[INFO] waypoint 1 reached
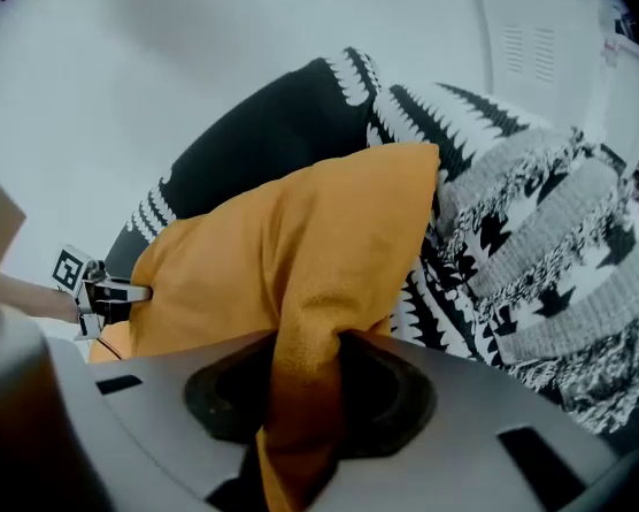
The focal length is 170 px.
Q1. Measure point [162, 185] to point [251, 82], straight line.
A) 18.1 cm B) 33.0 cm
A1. B) 33.0 cm

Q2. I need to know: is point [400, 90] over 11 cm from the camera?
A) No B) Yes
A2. B) Yes

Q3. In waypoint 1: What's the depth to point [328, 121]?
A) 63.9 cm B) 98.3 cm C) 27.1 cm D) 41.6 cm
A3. C) 27.1 cm

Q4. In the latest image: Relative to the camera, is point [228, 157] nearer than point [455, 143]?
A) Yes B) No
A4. B) No

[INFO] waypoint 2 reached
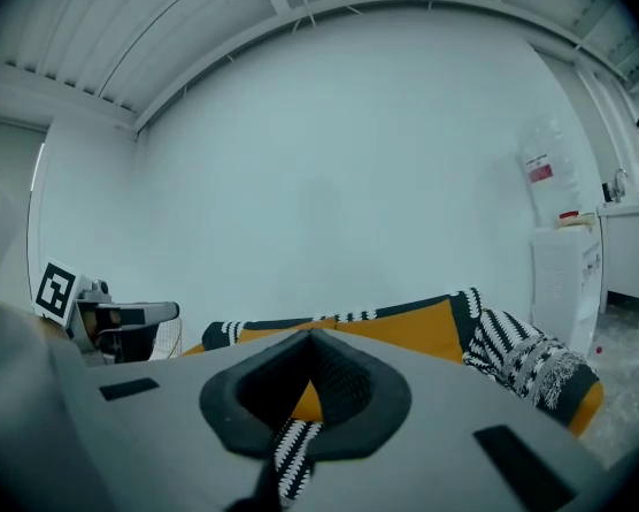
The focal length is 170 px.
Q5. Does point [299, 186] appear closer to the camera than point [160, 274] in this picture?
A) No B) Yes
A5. B) Yes

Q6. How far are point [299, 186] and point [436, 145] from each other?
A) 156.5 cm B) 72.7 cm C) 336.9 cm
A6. B) 72.7 cm

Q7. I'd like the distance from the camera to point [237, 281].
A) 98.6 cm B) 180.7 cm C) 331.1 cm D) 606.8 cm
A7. A) 98.6 cm

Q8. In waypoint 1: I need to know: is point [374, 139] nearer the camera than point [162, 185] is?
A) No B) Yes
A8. B) Yes

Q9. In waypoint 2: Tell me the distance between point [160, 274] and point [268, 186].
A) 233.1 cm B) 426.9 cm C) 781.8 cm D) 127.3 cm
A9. D) 127.3 cm

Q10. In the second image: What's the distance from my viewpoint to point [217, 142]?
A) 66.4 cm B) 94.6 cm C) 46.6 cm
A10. B) 94.6 cm

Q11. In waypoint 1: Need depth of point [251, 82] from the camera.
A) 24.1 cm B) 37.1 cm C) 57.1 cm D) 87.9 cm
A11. A) 24.1 cm

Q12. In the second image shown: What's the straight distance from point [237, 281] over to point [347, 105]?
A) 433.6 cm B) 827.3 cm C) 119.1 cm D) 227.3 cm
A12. C) 119.1 cm

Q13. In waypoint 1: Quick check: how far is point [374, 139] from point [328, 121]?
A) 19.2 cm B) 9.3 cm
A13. B) 9.3 cm

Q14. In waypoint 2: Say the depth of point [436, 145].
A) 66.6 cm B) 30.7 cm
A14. A) 66.6 cm

